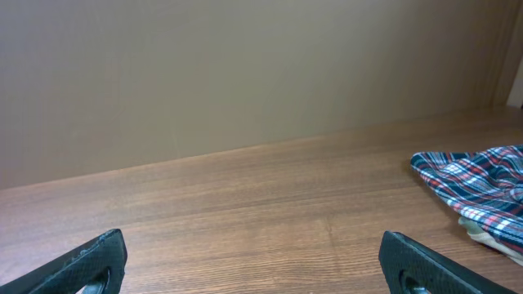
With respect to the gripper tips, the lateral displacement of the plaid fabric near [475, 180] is 30.3 cm to the right.
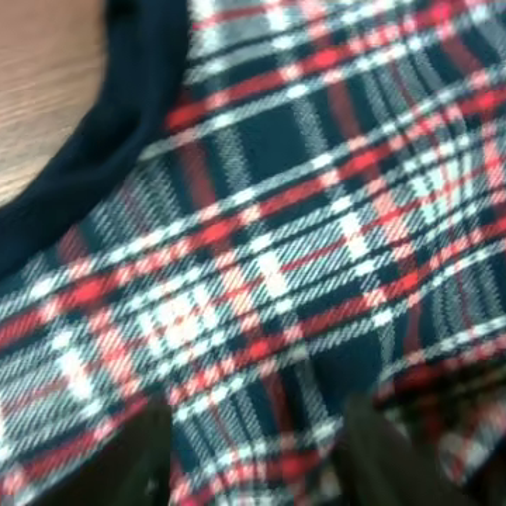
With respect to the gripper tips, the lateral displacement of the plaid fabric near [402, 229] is 4.6 cm to the right.
